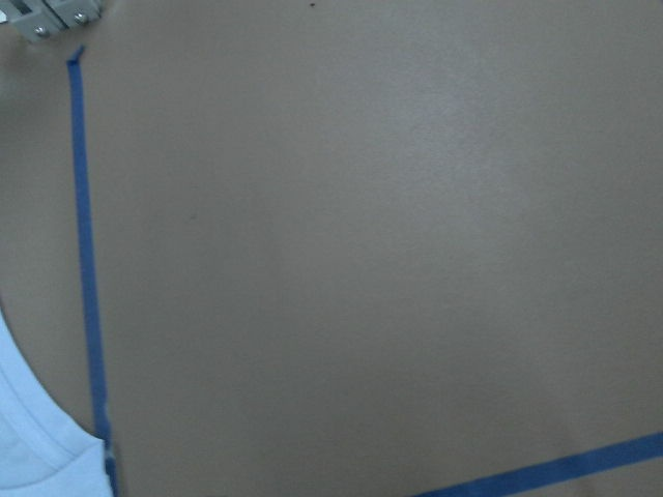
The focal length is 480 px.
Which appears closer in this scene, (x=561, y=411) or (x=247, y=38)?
(x=561, y=411)

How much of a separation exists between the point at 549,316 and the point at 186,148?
24.3 cm

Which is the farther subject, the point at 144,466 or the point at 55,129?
the point at 55,129

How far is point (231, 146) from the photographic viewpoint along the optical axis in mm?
314

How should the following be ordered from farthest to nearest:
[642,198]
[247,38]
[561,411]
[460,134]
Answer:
[247,38] → [460,134] → [642,198] → [561,411]

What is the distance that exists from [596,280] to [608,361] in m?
0.040

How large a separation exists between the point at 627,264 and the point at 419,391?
12.3cm

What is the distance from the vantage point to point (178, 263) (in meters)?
0.294

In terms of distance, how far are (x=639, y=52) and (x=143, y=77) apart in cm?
32.5

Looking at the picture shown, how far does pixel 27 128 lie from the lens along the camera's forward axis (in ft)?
1.173

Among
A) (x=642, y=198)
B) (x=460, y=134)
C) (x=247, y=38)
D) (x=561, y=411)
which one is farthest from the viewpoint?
(x=247, y=38)

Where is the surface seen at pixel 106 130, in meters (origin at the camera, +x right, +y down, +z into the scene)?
(-0.161, -0.083, 0.340)

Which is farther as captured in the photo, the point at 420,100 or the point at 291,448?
the point at 420,100

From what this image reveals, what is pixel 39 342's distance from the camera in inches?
11.63

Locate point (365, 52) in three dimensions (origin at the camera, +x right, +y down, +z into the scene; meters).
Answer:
(0.021, -0.129, 0.316)

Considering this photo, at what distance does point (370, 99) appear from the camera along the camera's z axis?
30.3cm

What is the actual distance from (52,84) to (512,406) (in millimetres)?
388

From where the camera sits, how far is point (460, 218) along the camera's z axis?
10.47 inches

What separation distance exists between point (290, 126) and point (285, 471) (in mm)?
203

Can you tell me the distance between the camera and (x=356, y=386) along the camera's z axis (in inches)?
9.77

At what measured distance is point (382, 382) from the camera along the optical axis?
0.246m

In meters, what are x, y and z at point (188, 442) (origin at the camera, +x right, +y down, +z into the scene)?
(-0.078, 0.105, 0.256)

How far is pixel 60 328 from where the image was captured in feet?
0.970
